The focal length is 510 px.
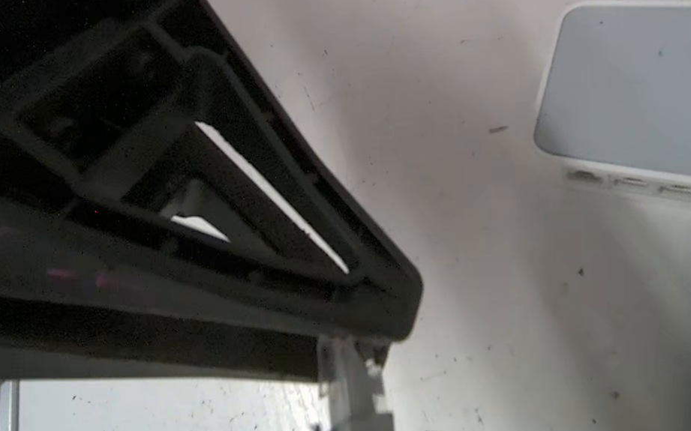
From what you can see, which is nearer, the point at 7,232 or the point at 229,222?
the point at 7,232

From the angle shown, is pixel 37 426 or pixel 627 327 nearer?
pixel 627 327

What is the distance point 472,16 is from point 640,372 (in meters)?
0.17

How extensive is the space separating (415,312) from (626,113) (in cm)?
12.5

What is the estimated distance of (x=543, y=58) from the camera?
0.22m

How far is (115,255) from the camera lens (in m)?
0.08

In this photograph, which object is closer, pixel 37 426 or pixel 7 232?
pixel 7 232

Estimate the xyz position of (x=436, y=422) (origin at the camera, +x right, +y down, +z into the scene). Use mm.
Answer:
(34, 71, 192)

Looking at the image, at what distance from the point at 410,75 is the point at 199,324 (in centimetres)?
18.1

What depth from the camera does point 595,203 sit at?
0.627 ft

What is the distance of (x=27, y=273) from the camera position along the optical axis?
8.0cm

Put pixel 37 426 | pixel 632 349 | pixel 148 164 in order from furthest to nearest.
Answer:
pixel 37 426 > pixel 632 349 > pixel 148 164

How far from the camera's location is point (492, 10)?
0.793ft

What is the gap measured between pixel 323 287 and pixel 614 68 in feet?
0.49

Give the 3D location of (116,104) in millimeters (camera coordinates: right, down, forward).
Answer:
(-42, -20, 95)

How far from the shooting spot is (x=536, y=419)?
0.584ft

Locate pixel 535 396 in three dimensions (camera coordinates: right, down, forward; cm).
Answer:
(6.7, 5.9, 18.0)

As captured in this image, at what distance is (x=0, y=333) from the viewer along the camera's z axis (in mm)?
96

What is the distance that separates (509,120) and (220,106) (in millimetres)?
148

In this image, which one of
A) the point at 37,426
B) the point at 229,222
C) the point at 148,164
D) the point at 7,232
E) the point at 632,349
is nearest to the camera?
the point at 7,232

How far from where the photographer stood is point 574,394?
175 millimetres

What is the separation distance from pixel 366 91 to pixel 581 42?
107mm

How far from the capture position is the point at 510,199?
20.7 centimetres
